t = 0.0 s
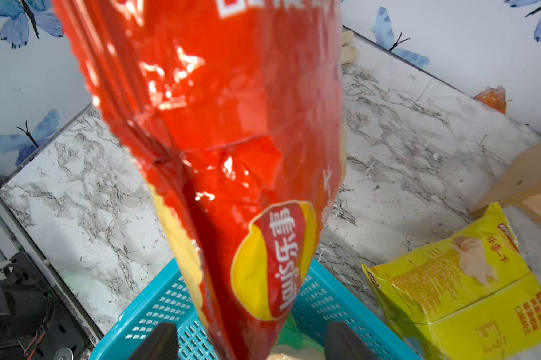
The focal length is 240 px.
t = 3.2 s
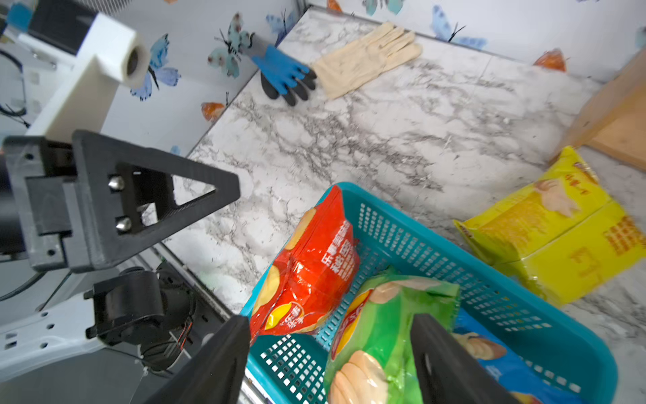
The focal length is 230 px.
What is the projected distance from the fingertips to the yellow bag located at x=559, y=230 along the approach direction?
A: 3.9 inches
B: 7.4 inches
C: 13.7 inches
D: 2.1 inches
B
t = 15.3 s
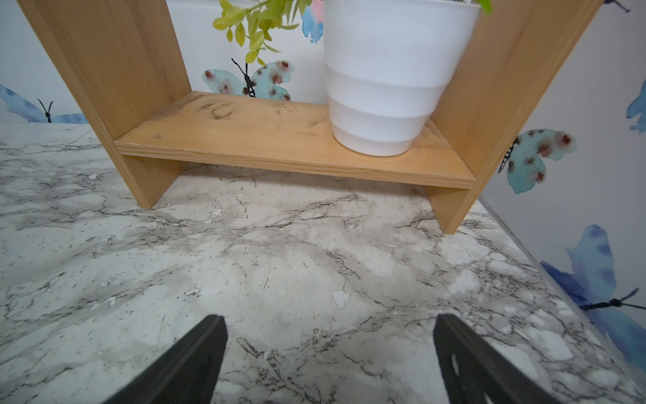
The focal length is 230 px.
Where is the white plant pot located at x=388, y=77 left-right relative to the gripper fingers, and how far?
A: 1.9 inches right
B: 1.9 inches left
A
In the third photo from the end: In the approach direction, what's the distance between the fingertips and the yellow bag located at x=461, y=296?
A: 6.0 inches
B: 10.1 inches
A
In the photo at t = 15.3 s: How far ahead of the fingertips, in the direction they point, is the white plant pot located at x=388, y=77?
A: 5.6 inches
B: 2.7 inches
A
